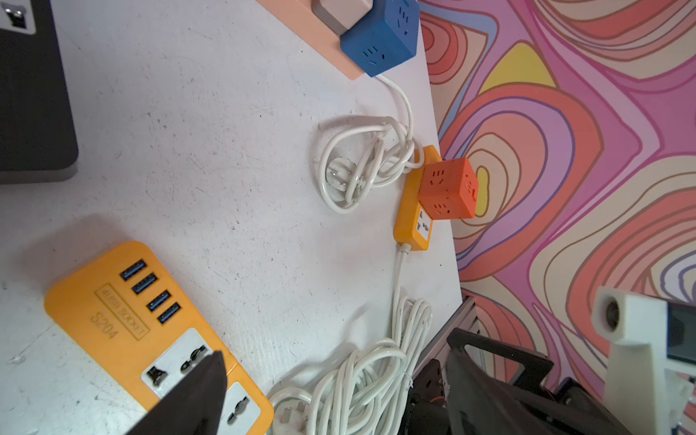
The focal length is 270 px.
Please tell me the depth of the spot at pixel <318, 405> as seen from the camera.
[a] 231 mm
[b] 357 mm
a

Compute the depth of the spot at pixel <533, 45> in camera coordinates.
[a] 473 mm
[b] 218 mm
a

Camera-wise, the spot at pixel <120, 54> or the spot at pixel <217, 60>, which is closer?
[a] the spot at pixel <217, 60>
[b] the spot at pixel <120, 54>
b

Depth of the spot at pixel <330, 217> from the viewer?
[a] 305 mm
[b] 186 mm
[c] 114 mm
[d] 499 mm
a

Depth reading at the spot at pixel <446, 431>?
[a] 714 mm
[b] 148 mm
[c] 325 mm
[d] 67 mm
c

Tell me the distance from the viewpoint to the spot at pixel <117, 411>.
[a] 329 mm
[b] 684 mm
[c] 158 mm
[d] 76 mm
c

